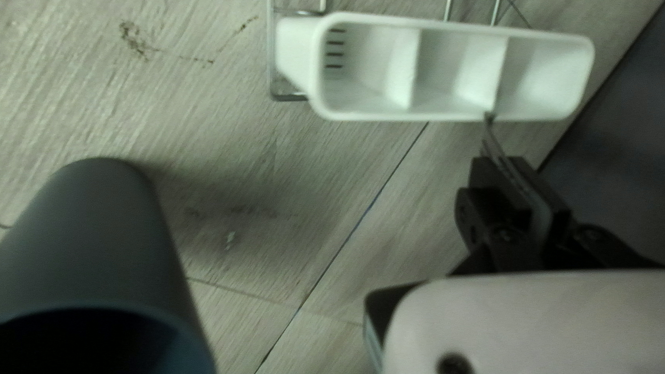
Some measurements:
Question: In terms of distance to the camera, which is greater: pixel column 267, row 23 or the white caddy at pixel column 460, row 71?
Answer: pixel column 267, row 23

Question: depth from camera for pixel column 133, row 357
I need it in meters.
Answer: 0.188

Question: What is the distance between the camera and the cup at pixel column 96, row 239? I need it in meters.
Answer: 0.148

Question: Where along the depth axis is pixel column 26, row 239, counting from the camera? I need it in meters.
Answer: 0.142

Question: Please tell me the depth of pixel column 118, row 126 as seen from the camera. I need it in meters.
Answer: 0.228

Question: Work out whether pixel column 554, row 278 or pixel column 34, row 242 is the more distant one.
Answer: pixel column 34, row 242

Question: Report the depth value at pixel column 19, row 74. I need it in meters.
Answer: 0.200

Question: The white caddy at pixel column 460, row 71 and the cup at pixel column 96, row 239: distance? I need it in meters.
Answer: 0.176

